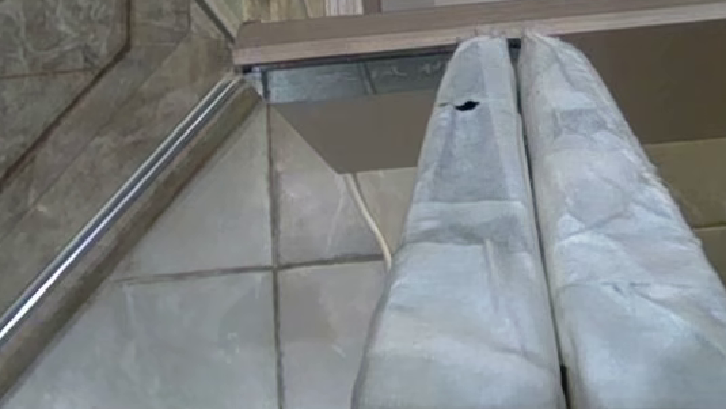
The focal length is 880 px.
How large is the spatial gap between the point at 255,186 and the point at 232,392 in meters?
0.17

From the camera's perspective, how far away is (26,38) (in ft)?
2.58

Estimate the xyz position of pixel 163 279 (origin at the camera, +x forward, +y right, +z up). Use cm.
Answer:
(75.7, -16.8, -6.1)

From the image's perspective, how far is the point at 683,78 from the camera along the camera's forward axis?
35.3cm

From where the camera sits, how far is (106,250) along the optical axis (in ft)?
2.43

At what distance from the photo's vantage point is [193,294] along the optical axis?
0.75 m

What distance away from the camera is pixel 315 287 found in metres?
0.75

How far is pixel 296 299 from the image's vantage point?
74.6cm

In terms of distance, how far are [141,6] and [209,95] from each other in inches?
4.65

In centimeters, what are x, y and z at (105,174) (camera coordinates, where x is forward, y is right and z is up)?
(74.9, -21.7, 2.6)

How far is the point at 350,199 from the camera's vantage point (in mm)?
759

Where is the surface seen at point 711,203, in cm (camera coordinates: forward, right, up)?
(72.4, 29.1, 0.0)

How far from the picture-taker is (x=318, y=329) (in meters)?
0.74

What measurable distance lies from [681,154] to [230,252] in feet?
1.30

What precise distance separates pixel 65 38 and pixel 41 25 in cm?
2.6

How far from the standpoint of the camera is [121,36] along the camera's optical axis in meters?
0.78

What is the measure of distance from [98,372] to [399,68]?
0.53m
